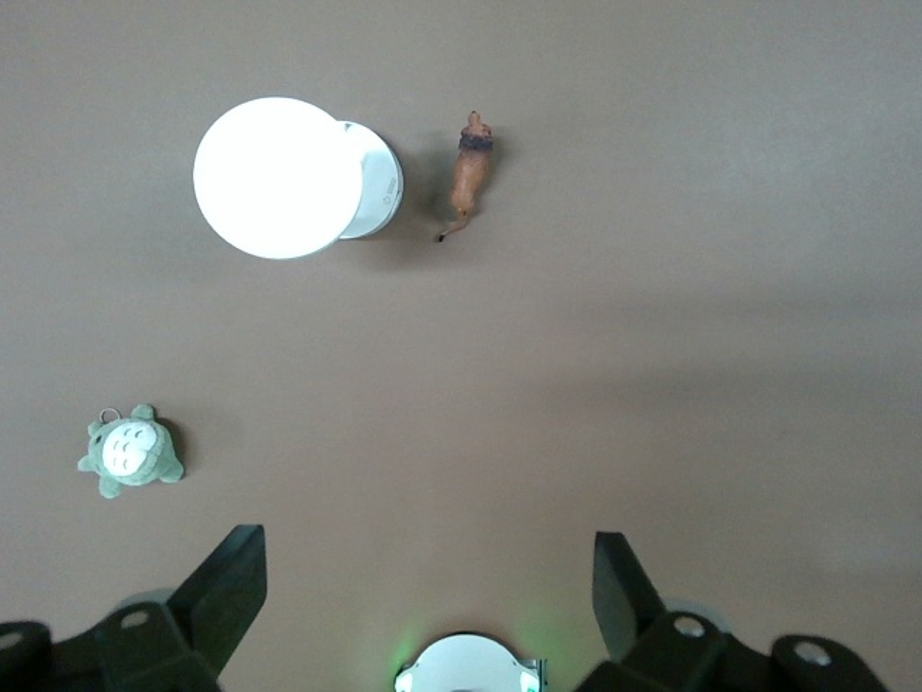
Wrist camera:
To aim at the white round lid-like disc at pixel [277, 173], where should the TCP go, across and up or down?
Left 5 inches and up 7 inches
Give the along-axis distance from the fingertip plane to the white round lid-like disc at pixel [277, 173].
9 inches
